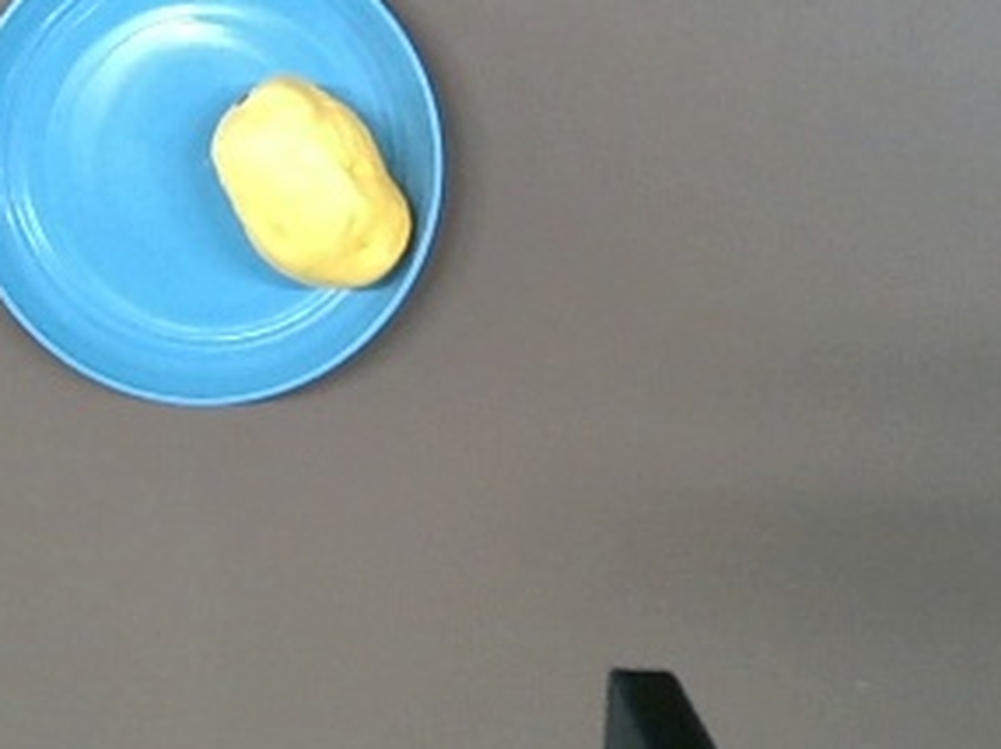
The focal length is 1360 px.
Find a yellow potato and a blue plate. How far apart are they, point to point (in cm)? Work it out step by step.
Yellow potato: pixel (320, 204), depth: about 52.2 cm
Blue plate: pixel (103, 229), depth: about 57.2 cm
Gap in the image plane: about 9.2 cm
Depth gap = 57.2 - 52.2 = 5.0 cm
Total distance = sqrt(gap in the image plane^2 + depth gap^2) = sqrt(9.2^2 + 5.0^2) = 10.5 cm
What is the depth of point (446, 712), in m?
0.589
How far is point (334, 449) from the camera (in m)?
0.582
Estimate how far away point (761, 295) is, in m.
0.557
